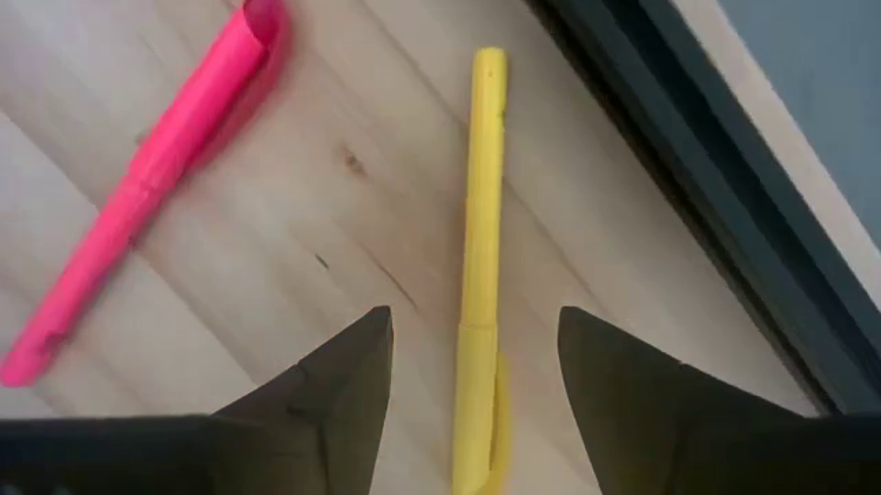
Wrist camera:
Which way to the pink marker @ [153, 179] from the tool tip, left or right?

left

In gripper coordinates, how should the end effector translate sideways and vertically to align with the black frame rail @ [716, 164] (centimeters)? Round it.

6 right; 4 up

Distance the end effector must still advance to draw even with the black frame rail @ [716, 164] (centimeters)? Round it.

2

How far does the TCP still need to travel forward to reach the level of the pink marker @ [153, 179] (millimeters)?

24

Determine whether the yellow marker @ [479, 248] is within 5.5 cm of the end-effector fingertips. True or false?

True

